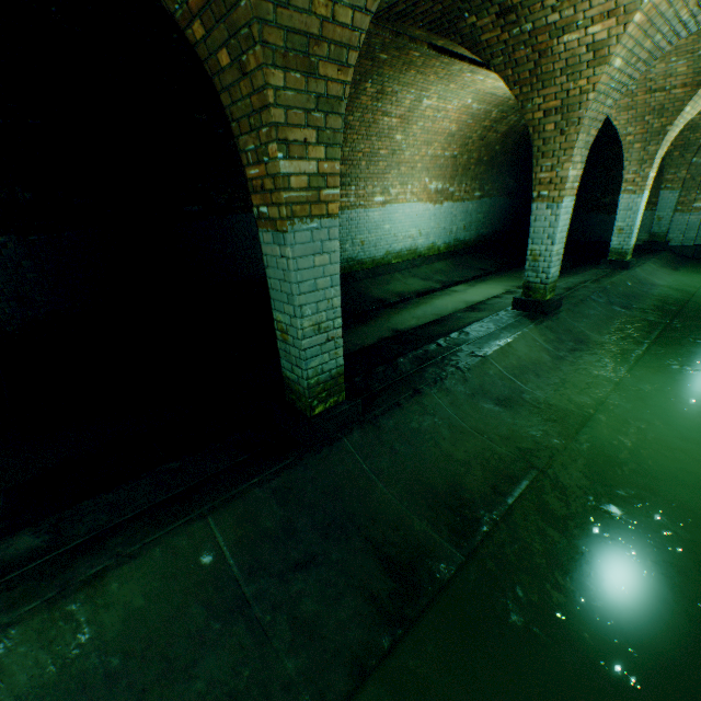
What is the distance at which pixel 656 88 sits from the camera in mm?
7246

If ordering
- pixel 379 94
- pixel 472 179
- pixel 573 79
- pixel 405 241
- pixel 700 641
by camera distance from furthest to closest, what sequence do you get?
1. pixel 472 179
2. pixel 405 241
3. pixel 379 94
4. pixel 573 79
5. pixel 700 641

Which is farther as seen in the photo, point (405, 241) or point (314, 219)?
point (405, 241)

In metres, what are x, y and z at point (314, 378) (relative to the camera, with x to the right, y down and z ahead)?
(-0.31, 0.24, 3.04)

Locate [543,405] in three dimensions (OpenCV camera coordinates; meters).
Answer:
(2.26, 0.65, 4.10)

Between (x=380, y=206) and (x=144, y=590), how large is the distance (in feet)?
31.2

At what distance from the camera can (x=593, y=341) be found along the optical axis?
5680 millimetres

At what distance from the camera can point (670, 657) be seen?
6.48 ft

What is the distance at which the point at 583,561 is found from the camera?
2514mm

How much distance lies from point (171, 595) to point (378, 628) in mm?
1258

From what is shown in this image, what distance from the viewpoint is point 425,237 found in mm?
11266

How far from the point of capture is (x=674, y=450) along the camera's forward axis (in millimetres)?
3512

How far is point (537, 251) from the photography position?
5.96 metres

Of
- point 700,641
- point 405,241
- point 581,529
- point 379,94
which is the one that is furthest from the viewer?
point 405,241

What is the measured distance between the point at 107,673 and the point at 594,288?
9.20 m

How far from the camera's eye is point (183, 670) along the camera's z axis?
188cm

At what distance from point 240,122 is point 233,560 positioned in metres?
2.97

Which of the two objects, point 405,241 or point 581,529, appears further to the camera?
point 405,241

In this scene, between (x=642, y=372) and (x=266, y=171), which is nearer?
(x=266, y=171)

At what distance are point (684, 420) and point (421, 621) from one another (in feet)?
12.7

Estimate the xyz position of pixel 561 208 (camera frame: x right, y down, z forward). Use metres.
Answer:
(3.31, -2.23, 5.50)

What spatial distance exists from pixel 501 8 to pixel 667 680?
654cm

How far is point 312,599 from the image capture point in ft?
7.24
